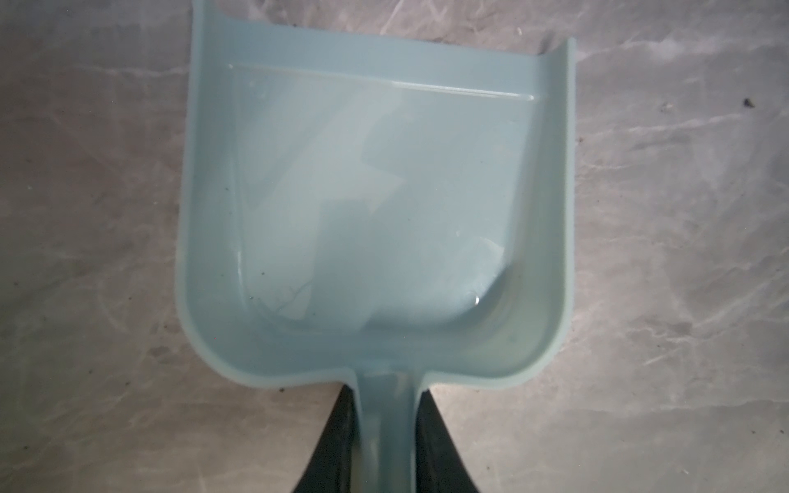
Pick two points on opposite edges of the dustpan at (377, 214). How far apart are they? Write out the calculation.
Actual size ≈ 13.1 cm
Opposite edges: (361, 454), (390, 38)
Size in pixels = √((390 - 361)² + (454 - 38)²) = 417 px
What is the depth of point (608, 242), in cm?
11.8
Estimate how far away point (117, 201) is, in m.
0.099
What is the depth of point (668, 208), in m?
0.120
